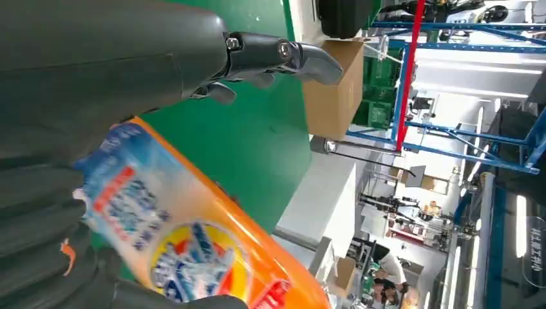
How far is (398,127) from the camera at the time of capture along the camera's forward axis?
206.6 centimetres

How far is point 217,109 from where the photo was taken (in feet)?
1.62
